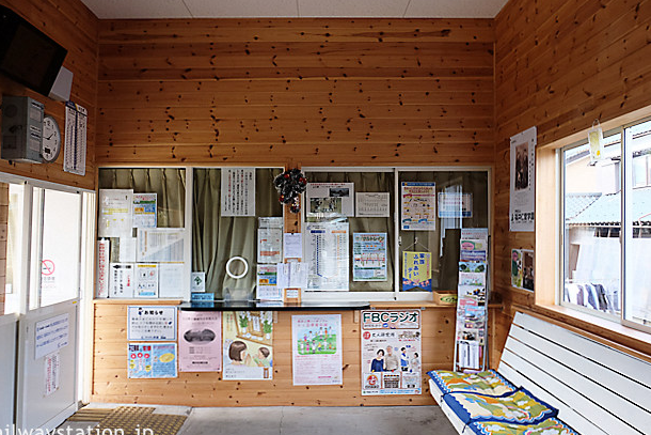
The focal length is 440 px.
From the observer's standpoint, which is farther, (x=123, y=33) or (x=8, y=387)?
(x=123, y=33)

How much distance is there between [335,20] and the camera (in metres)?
4.10

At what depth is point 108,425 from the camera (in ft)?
11.4

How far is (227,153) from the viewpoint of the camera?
4.06 metres

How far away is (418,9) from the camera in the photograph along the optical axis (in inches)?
155

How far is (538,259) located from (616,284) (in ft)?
2.16

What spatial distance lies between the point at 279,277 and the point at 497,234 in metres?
2.03

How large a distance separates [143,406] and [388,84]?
364cm

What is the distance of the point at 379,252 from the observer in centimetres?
406

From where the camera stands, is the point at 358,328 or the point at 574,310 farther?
the point at 358,328

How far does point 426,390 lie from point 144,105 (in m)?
3.67

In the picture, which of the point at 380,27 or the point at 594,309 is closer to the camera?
the point at 594,309

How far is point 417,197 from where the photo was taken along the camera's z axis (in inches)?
161

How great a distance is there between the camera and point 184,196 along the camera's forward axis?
4.08 meters

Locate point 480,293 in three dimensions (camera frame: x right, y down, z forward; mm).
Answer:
(1337, 653, 3796)

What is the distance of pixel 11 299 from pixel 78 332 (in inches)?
35.0

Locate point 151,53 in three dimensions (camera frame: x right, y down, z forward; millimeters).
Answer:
(-1630, -1524, 4119)

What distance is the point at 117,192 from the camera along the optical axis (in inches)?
161

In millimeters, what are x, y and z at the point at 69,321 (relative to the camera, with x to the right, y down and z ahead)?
(-2131, 864, 3667)

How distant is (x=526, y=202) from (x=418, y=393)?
1.92 m

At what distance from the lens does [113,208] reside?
4.07m
